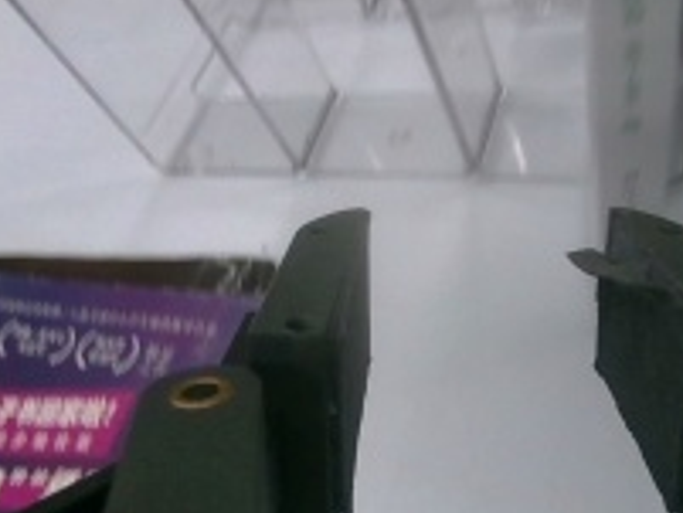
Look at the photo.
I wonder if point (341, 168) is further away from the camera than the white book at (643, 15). yes
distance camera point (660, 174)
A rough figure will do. 18 cm
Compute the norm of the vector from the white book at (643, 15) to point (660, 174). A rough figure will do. 5 cm
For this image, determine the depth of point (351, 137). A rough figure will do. 32 cm
